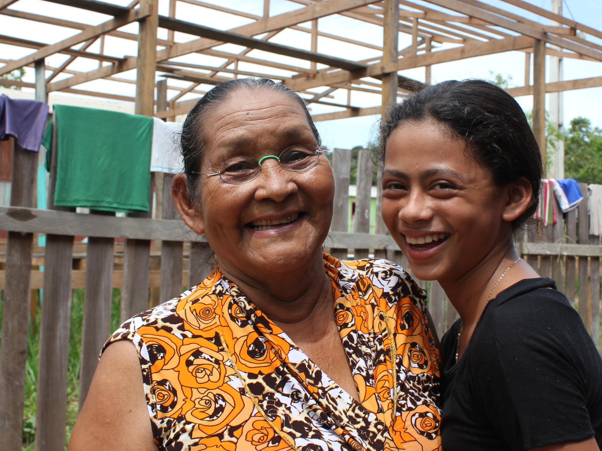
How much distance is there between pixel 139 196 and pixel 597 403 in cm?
279

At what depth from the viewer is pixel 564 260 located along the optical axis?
5761 mm

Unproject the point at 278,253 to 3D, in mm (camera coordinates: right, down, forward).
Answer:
(-58, 72, 1552)

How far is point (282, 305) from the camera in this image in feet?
5.46

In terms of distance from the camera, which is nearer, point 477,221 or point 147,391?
point 147,391

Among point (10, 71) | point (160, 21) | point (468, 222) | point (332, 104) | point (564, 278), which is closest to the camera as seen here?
point (468, 222)

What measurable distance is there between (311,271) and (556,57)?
11169 mm

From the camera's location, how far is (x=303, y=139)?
1626mm

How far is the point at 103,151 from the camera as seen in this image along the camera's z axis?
3.45m

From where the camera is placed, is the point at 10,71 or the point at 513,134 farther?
the point at 10,71

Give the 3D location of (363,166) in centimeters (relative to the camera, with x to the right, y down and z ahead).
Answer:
(48, -45, 449)

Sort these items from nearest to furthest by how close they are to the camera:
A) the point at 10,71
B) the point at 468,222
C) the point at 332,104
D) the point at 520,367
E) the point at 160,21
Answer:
the point at 520,367 < the point at 468,222 < the point at 160,21 < the point at 10,71 < the point at 332,104

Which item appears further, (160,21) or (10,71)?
(10,71)

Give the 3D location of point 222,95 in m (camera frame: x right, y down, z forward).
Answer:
(-0.22, -0.36, 1.64)

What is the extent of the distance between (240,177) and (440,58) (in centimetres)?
607

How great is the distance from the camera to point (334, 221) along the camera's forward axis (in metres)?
4.35

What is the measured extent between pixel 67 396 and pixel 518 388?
3.98 metres

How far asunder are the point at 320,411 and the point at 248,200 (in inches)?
21.8

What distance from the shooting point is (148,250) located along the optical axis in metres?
3.70

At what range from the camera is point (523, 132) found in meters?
1.65

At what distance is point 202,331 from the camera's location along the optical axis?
4.74ft

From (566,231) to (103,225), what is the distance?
437 centimetres

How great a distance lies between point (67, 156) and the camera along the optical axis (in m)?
3.34
